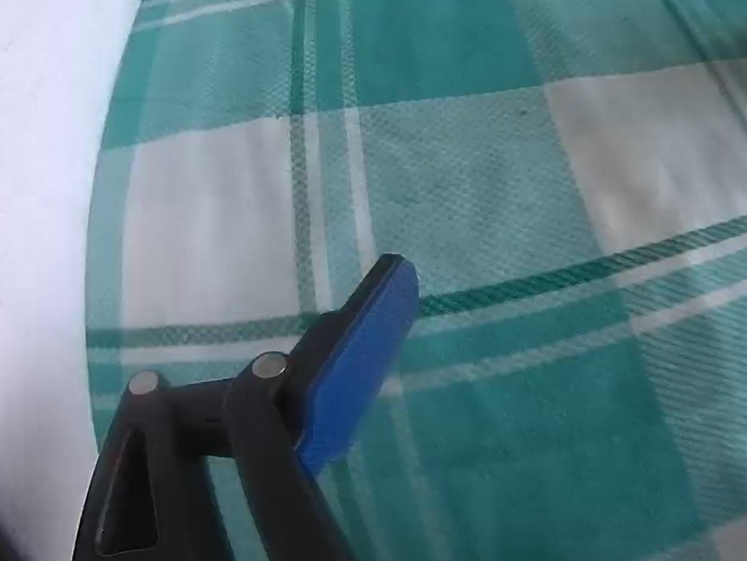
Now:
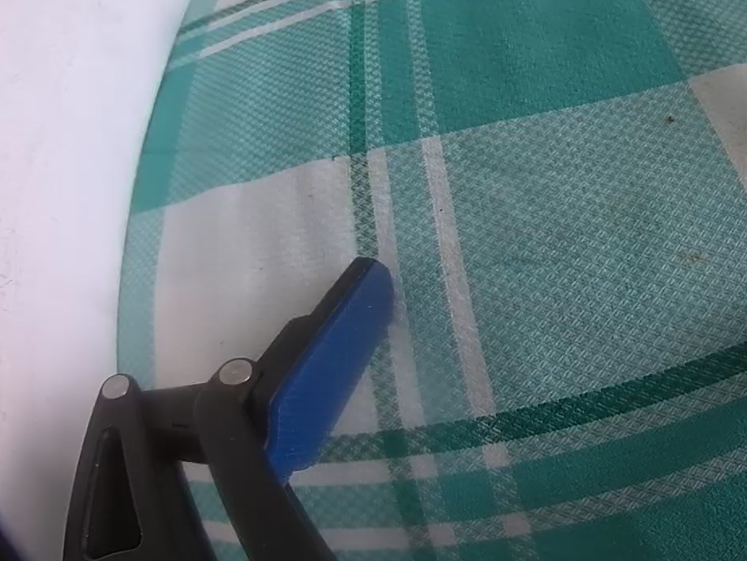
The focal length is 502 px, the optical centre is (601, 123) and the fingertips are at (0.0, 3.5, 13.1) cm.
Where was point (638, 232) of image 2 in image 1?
[491, 187]
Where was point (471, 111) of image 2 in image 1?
[382, 92]
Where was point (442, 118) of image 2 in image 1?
[360, 95]
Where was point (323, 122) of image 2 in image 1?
[270, 89]
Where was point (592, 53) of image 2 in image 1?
[473, 57]
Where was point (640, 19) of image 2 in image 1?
[513, 35]
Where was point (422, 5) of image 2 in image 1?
[351, 5]
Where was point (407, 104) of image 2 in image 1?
[335, 82]
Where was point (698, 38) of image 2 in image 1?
[555, 54]
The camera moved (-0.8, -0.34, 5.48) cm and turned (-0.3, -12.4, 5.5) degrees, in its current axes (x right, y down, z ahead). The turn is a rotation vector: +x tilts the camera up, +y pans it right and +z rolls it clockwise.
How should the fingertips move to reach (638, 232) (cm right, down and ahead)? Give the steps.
In image 1: (491, 187)
Lens distortion: small
Corrected for the turn = (491, 187) rotated by (0.3, 12.4, -5.5) degrees = (608, 188)
Parallax in y = 188 - 232 = -44 px
Pixels from centre = 188 - 123 = 65 px
Depth = (focal length * move down - pixels from centre * move ahead) / parallax = (502 * (-0.34) - 65 * 5.48) / (-44) = (-170.68 - 356.2) / (-44) = -526.88 / (-44) = 12.0 cm
Right of the camera = (x - centre x) * depth / focal length = (638 - 601) * 12.0 / 502 = 0.9 cm
Down from the camera = (y - centre y) * depth / focal length = (232 - 123) * 12.0 / 502 = 2.6 cm
From the fingertips = (right, down, depth) - fingertips = (0.9, 2.6, 12.0) - (0.0, 3.5, 13.1) = (0.9, -0.9, -1.1) cm
Would closing now pinch that exact spot? maybe
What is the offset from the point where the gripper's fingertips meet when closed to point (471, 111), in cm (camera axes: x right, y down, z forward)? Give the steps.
In image 1: (382, 92)
Lens distortion: too large to triangulate
Depth by eye: about 14.1 cm
Right of the camera = (x - centre x) * depth / focal length = (471 - 601) * 14.1 / 502 = -3.7 cm
Down from the camera = (y - centre y) * depth / focal length = (111 - 123) * 14.1 / 502 = -0.3 cm
From the fingertips = (right, down, depth) - fingertips = (-3.7, -0.3, 14.1) - (0.0, 3.5, 13.1) = (-3.7, -3.8, 1.0) cm
Would closing now pinch that exact spot? no
